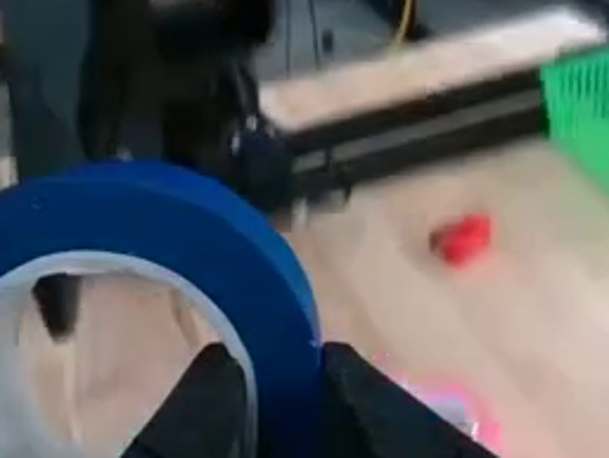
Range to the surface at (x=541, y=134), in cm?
Approximately 63.1 centimeters.
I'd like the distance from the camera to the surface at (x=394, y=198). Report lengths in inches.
Its depth is about 22.9 inches.
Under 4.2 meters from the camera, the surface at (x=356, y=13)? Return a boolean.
True
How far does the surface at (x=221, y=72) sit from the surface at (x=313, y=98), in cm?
About 51.9 centimeters, straight-line.
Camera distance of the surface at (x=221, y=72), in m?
Roughly 0.192 meters from the viewpoint.
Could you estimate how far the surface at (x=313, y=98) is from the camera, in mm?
Close to 704 millimeters.
